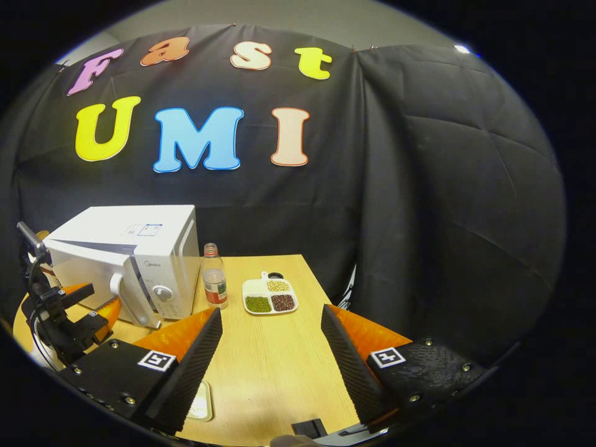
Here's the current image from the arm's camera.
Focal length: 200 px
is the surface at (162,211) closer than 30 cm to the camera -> no
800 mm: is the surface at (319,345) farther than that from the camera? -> no
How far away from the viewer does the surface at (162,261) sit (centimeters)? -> 30.3
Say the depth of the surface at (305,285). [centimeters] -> 65.5
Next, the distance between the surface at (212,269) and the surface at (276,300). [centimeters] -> 22.9
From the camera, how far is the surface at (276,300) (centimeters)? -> 55.1
